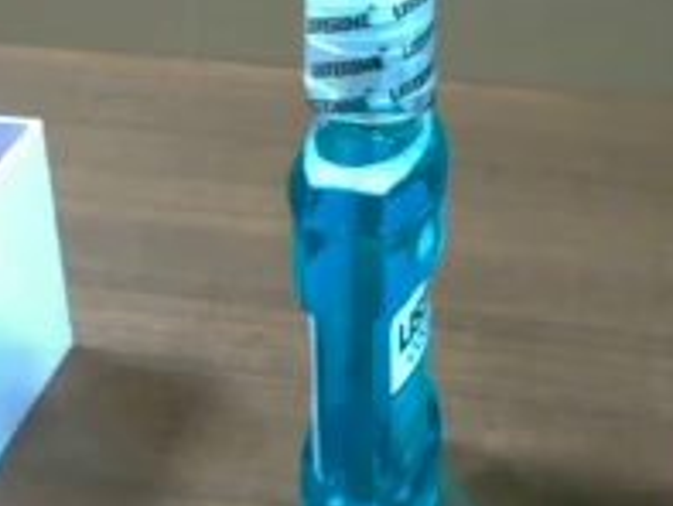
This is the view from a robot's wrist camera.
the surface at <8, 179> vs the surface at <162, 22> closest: the surface at <8, 179>
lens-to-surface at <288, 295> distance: 45.3 cm
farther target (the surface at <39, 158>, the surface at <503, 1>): the surface at <503, 1>
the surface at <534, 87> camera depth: 61.8 cm
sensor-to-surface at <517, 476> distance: 36.7 cm
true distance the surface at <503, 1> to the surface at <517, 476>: 31.4 cm
